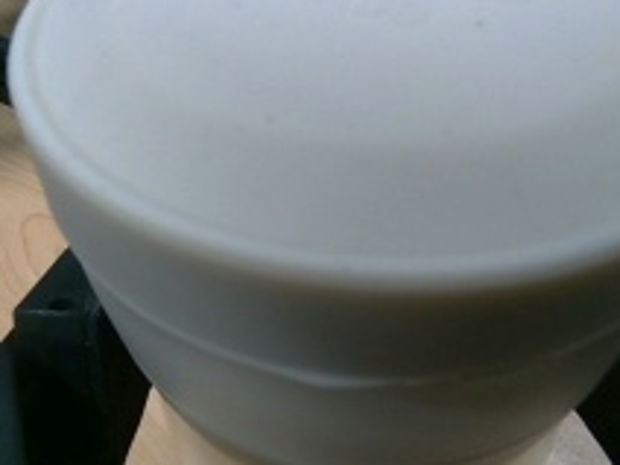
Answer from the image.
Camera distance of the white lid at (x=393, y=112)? roughly 5.1 cm
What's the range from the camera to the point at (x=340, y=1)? roughly 6.0 cm
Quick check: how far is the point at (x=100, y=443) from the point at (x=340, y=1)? roughly 5.4 cm
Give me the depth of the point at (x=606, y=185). roughly 4.8 cm
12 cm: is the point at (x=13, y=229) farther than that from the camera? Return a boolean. true
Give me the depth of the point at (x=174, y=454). roughly 15.2 cm
